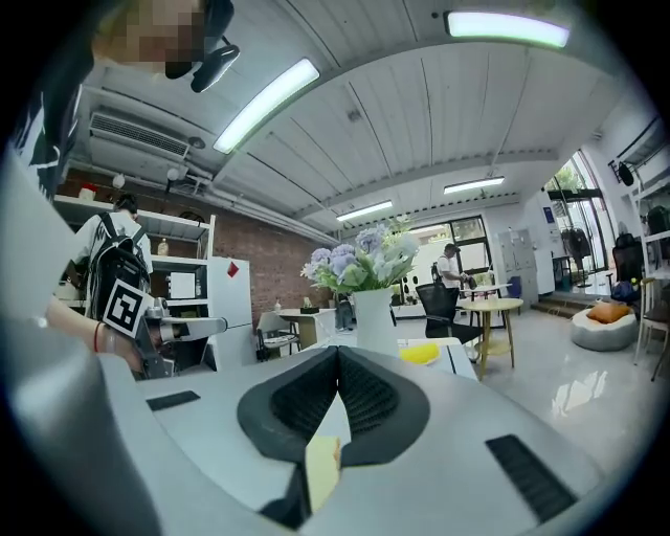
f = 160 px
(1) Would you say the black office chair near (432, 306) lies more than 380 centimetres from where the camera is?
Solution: No.
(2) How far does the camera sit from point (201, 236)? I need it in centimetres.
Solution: Approximately 175.9 centimetres.
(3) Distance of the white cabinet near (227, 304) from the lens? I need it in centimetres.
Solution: 169.8 centimetres or so.
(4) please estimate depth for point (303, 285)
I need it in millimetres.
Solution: About 3943 millimetres from the camera.
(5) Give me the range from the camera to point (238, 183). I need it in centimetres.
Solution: Roughly 229.9 centimetres from the viewpoint.
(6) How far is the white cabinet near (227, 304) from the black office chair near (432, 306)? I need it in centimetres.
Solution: That's roughly 243.2 centimetres.
